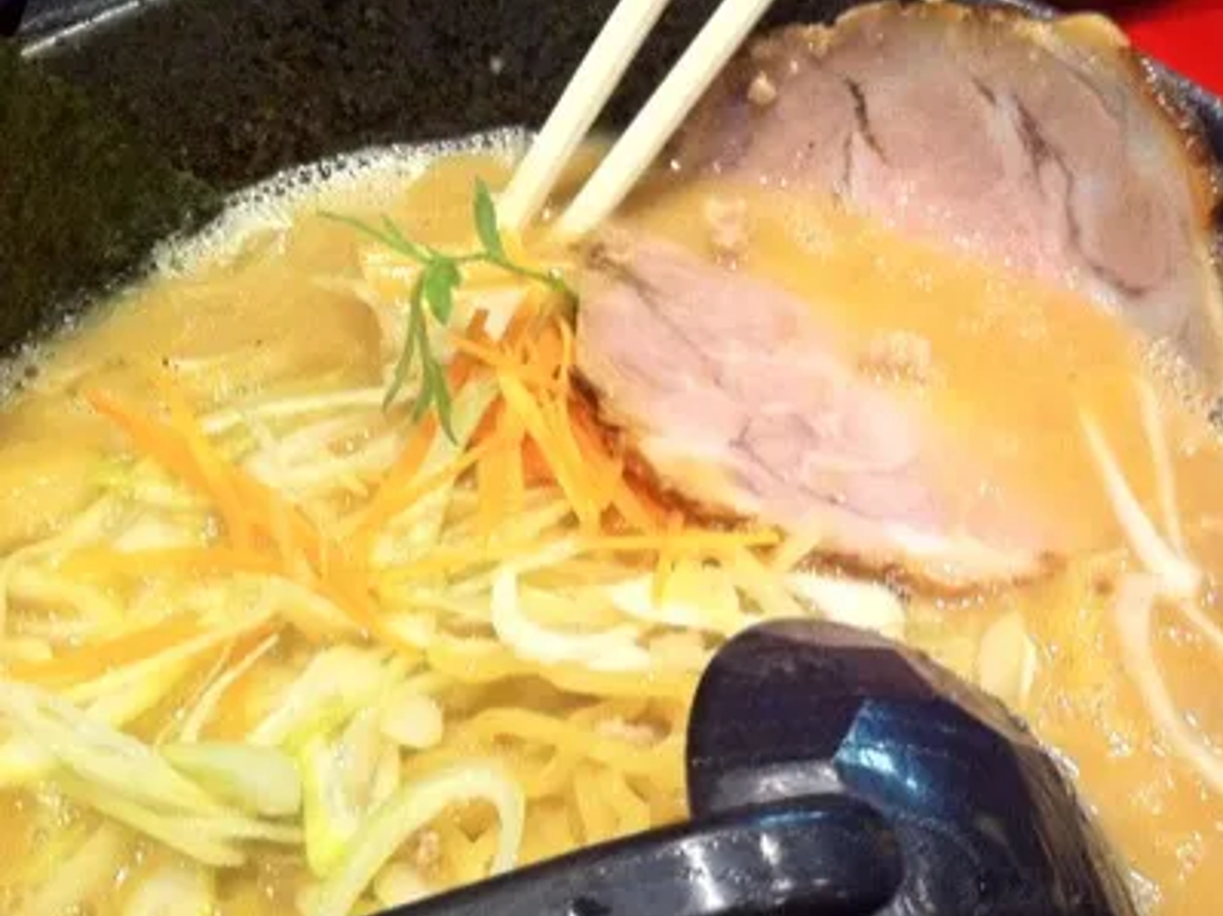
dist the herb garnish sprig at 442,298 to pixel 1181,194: 11 cm
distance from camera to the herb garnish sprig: 39 cm
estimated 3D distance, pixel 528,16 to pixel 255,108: 5 cm
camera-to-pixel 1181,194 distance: 42 cm
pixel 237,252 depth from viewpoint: 44 cm
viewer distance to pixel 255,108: 43 cm
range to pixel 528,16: 44 cm
